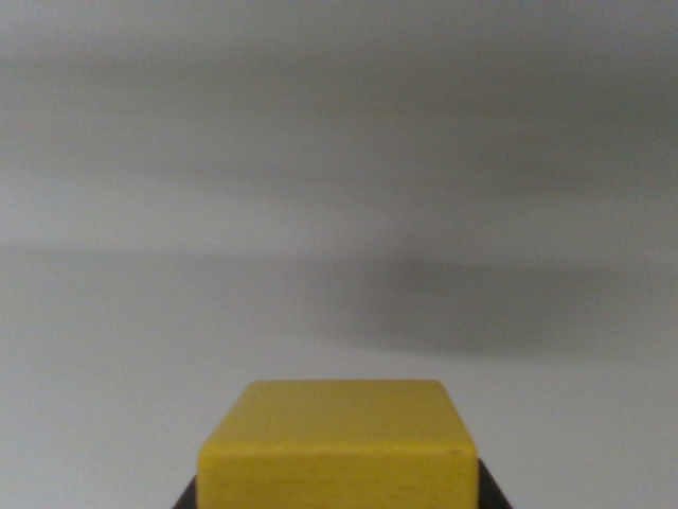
How far is point (513, 232) from where the picture was taken?
Roughly 0.203 metres
Depth of point (172, 129) from the viewer?
Roughly 0.206 metres
Need depth of point (372, 287) from the camera.
Roughly 0.208 metres
How far is point (346, 302) from me, looking through this camera?
Roughly 0.209 metres
Guess how far point (517, 425) is from the lens.
Roughly 0.210 metres
